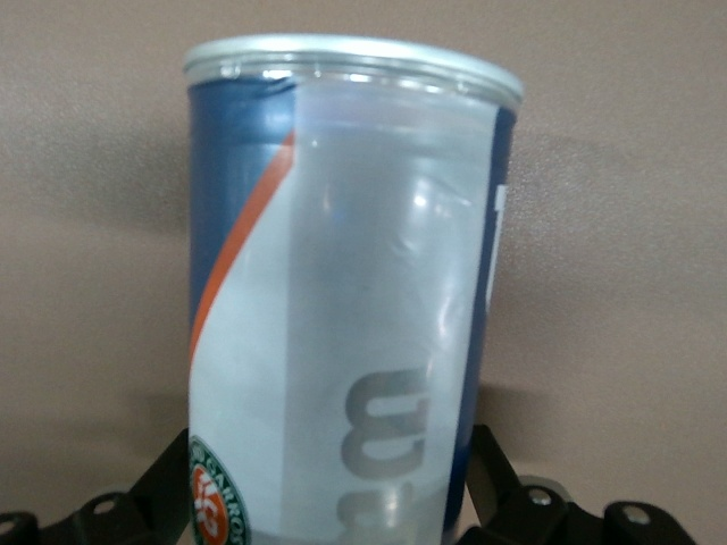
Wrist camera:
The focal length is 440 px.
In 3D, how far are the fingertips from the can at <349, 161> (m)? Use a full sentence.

From the fingertips, the distance to the can at <349, 161> comes to 0.114 metres.

